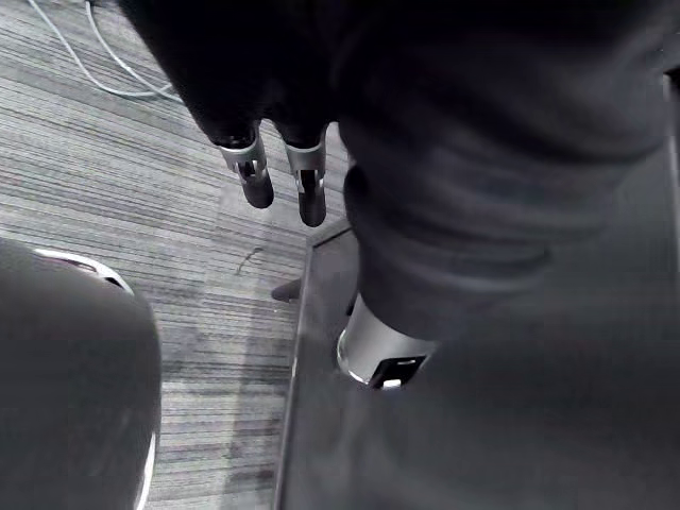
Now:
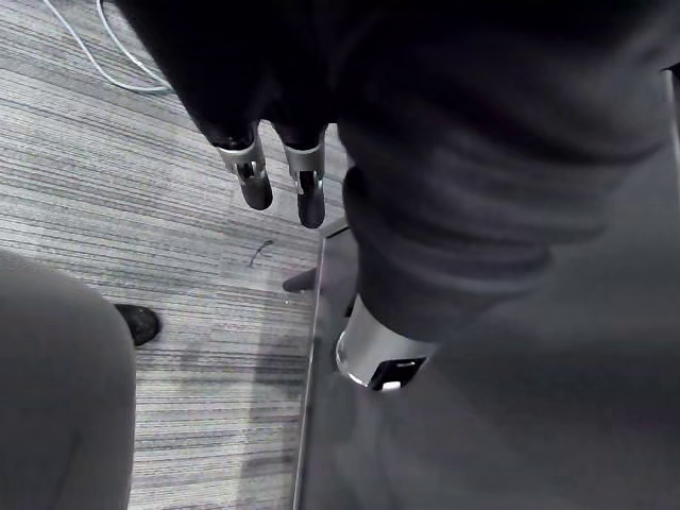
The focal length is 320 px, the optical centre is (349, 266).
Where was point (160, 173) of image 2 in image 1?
[147, 179]
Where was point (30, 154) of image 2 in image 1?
[13, 160]
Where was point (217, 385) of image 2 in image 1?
[200, 396]
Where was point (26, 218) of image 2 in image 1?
[6, 224]
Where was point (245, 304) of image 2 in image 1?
[232, 313]
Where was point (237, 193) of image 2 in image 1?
[227, 199]
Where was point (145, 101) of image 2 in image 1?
[133, 106]
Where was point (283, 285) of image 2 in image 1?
[271, 293]
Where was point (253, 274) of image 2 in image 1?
[241, 282]
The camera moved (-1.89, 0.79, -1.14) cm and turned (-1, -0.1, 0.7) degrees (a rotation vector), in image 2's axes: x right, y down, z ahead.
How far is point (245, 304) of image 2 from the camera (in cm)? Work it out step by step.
Same point in image 1: (232, 313)
Lens distortion: small
Corrected for the turn = (232, 313) rotated by (1, 0.1, -0.7) degrees = (233, 309)
Parallax in x = 233 - 245 = -12 px
Pixels from centre = 233 - 349 = -116 px
Depth = (focal length · move right - pixels from centre · move ahead) / parallax = (320 · (-1.89) - (-116) · (-1.14)) / (-12) = (-604.8 - 132.24) / (-12) = -737.04 / (-12) = 61.4 cm
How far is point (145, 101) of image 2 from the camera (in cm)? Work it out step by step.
Same point in image 1: (133, 106)
Lens distortion: small
Corrected for the turn = (133, 106) rotated by (1, 0.1, -0.7) degrees = (130, 102)
Parallax in x = 130 - 145 = -15 px
Pixels from centre = 130 - 349 = -219 px
Depth = (focal length · move right - pixels from centre · move ahead) / parallax = (320 · (-1.89) - (-219) · (-1.14)) / (-15) = (-604.8 - 249.66) / (-15) = -854.46 / (-15) = 57.0 cm
